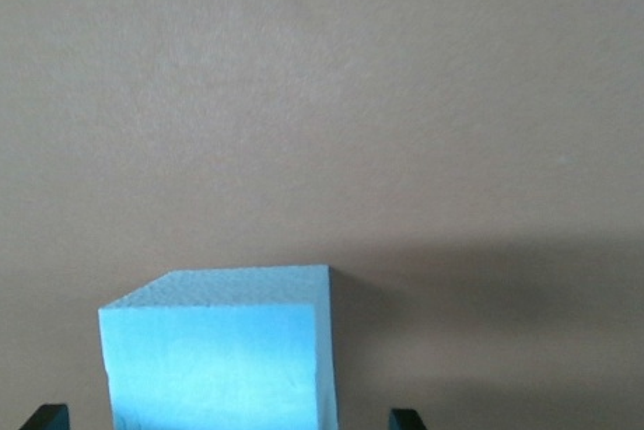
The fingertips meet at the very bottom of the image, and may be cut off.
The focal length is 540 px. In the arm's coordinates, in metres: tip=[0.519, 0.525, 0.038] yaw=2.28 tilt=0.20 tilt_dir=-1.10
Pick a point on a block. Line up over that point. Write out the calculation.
Block: at (217, 388)
Where the gripper would land: (233, 419)
Error right in the image ≈ 0.003 m
Error up in the image ≈ 0.021 m
Image right, in the arm's axes = (cos(yaw), sin(yaw)) = (cos(2.28), sin(2.28)) = (-0.651, 0.759)
Image up, in the arm's axes = (-sin(yaw), cos(yaw)) = (-0.759, -0.651)
Move = error right × image right + error up × image up = 0.003 × (-0.651, 0.759) + 0.021 × (-0.759, -0.651) = (-0.018, -0.011) m
Goal = tip + move = (0.519, 0.525) + (-0.018, -0.011) = (0.501, 0.514) m
Distance to move = √((-0.018)² + (-0.011)²) = 0.021 m
Already lined up (within 0.02 m)? 0.021 ≥ 0.02, so no
